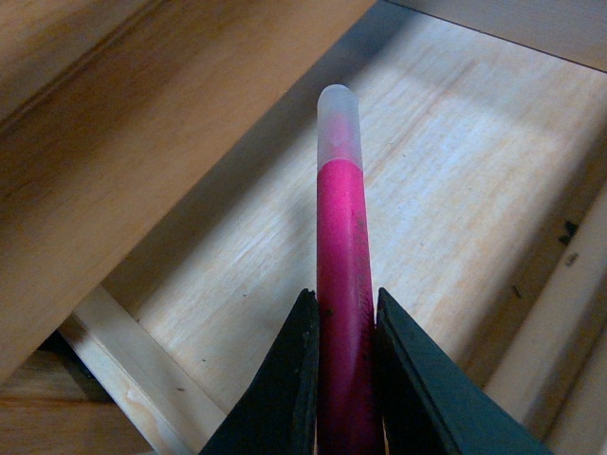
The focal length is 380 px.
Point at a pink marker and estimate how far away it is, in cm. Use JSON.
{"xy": [348, 428], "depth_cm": 7.6}
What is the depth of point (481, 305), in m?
0.214
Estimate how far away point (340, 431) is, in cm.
7.6
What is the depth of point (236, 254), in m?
0.247
